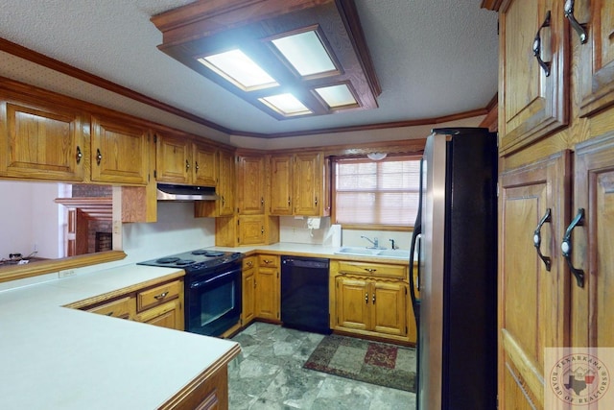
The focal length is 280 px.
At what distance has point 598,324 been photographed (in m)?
0.47

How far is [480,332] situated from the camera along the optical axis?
1083mm

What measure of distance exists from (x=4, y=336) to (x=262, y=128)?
2.86m

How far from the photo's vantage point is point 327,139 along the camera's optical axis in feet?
11.8

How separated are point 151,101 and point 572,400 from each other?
3.04 metres

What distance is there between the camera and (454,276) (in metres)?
1.10

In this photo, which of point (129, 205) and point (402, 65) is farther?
point (129, 205)

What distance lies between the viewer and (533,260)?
70 centimetres

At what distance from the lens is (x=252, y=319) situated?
332 cm

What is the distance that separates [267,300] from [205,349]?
230 cm

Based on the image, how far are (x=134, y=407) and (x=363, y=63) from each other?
1.82 metres

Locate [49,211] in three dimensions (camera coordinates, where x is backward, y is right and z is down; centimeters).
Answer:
(-422, -387, 10)

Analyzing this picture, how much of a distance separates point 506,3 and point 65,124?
244cm

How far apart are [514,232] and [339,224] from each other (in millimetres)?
2855

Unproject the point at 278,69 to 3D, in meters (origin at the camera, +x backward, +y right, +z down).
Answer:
(-1.65, -0.17, -0.80)

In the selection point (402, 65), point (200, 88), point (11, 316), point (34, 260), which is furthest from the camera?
point (34, 260)

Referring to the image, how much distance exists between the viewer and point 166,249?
9.66 ft

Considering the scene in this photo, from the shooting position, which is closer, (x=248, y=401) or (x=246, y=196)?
(x=248, y=401)

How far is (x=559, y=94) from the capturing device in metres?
0.58

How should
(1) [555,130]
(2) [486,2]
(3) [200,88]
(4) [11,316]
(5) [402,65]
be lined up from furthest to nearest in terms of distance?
(3) [200,88] → (5) [402,65] → (4) [11,316] → (2) [486,2] → (1) [555,130]

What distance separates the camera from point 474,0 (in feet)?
4.24

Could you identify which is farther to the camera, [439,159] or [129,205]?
[129,205]

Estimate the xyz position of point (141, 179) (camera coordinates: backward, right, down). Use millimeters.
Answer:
(-2361, -1391, -218)
